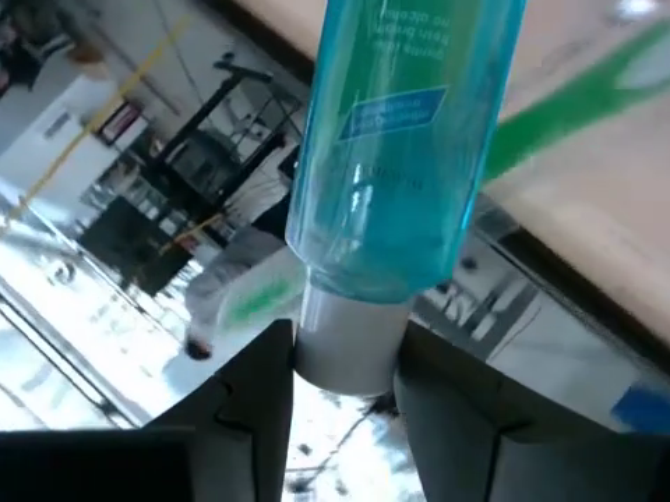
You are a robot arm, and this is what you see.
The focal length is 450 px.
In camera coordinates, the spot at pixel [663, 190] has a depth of 0.193 m.
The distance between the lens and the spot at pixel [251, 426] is 0.059 m.
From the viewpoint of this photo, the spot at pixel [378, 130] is 0.081 m away.
